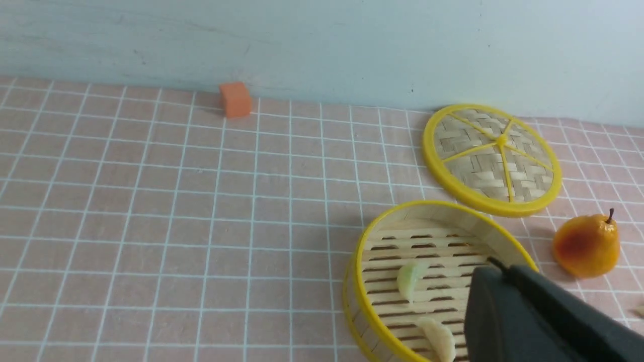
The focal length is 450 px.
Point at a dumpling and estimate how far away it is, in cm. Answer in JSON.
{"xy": [412, 270], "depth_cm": 51.7}
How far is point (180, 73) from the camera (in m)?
0.67
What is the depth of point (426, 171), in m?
0.68
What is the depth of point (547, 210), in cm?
67.6
